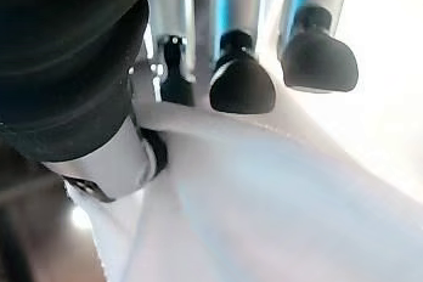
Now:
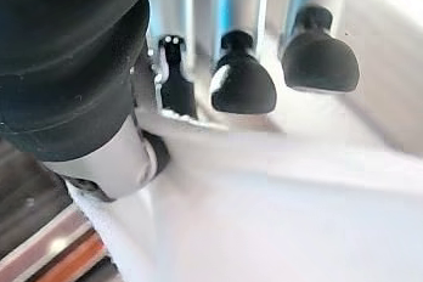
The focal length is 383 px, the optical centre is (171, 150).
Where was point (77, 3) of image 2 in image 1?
on the gripper
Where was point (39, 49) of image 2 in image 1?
on the gripper
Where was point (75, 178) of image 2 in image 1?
on the gripper
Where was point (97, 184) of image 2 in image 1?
on the gripper
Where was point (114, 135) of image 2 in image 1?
on the gripper
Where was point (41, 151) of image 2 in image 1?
on the gripper
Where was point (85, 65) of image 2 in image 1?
on the gripper
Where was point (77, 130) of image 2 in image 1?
on the gripper
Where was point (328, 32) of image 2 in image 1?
on the gripper
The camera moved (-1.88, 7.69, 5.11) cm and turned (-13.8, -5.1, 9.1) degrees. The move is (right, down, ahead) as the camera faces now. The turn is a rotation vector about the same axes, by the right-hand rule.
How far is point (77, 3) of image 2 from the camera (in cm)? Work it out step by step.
In image 1: it moves with the camera, so can't triangulate
Depth ≈ 6.1 cm
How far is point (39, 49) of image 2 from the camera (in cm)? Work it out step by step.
In image 1: it moves with the camera, so can't triangulate
Depth ≈ 6.2 cm
